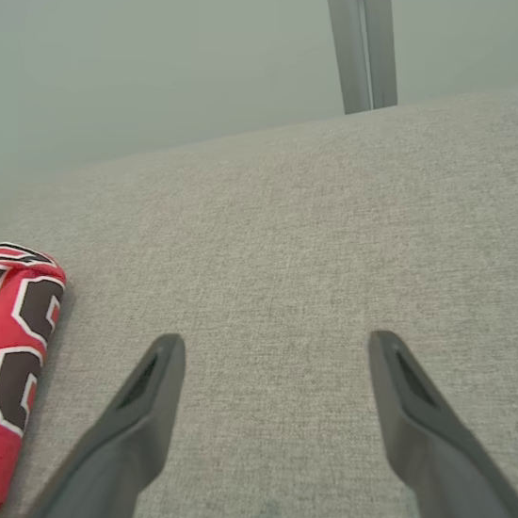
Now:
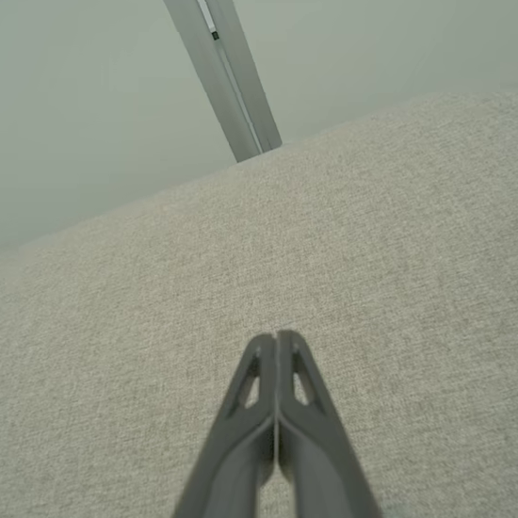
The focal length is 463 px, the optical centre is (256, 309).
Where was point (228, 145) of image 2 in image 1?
[340, 92]
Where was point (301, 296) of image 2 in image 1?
[468, 246]
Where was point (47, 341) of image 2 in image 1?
[168, 245]
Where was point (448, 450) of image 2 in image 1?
out of view
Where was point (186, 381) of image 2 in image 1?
[329, 309]
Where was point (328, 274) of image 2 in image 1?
[500, 230]
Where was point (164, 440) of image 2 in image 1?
[306, 362]
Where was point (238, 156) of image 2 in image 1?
[348, 111]
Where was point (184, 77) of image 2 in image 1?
[314, 15]
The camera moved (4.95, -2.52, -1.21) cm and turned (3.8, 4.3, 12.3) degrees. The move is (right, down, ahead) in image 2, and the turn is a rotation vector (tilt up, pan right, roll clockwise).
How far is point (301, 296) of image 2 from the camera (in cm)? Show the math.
Same point in image 1: (468, 246)
Lens distortion: small
Corrected for the turn = (468, 246) rotated by (-3.8, -4.3, -12.3) degrees = (412, 240)
Shift in x = 412 - 301 = 111 px
Pixels from centre = 412 - 256 = 156 px
Depth = (focal length * move right - pixels from centre * move ahead) / shift = (463 * 4.95 - 156 * (-1.21)) / 111 = (2291.85 - (-188.76)) / 111 = 2480.61 / 111 = 22.3 cm
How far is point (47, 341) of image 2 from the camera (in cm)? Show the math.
Same point in image 1: (168, 245)
Lens distortion: small
Corrected for the turn = (168, 245) rotated by (-3.8, -4.3, -12.3) degrees = (124, 299)
Shift in x = 124 - 47 = 77 px
Pixels from centre = 124 - 256 = -132 px
Depth = (focal length * move right - pixels from centre * move ahead) / shift = (463 * 4.95 - (-132) * (-1.21)) / 77 = (2291.85 - 159.72) / 77 = 2132.13 / 77 = 27.7 cm
